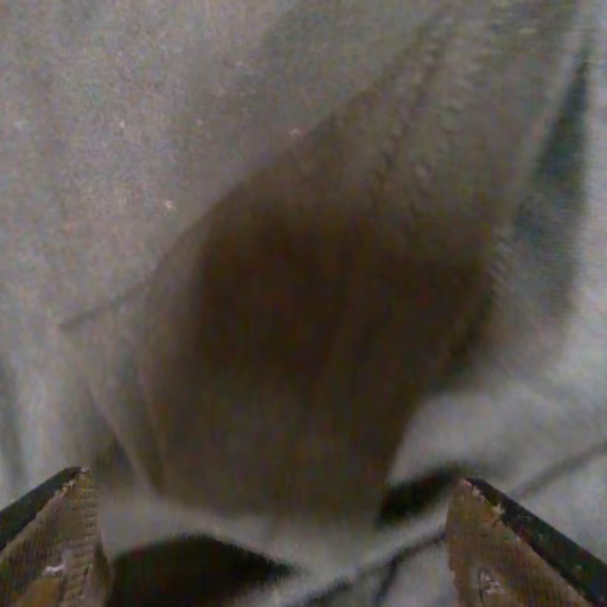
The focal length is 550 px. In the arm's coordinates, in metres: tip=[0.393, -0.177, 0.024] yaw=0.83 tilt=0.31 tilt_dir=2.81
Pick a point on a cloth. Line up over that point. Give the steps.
Cloth: pixel (41, 174)
Spot straight below the gripper: (289, 433)
Error right in the image: about -0.058 m
Error up in the image: about 0.057 m
Image right, in the arm's axes = (cos(yaw), sin(yaw)) = (cos(0.83), sin(0.83)) = (0.675, 0.738)
Image up, in the arm's axes = (-sin(yaw), cos(yaw)) = (-0.738, 0.675)
Move = error right * image right + error up * image up = -0.058 * (0.675, 0.738) + 0.057 * (-0.738, 0.675) = (-0.081, -0.004) m
New position = tip + move = (0.393, -0.177) + (-0.081, -0.004) = (0.312, -0.181) m
Distance to move = sqrt((-0.081)^2 + (-0.004)^2) = 0.081 m
Lined up to begin with (within 0.02 m)? 0.081 >= 0.02, so no
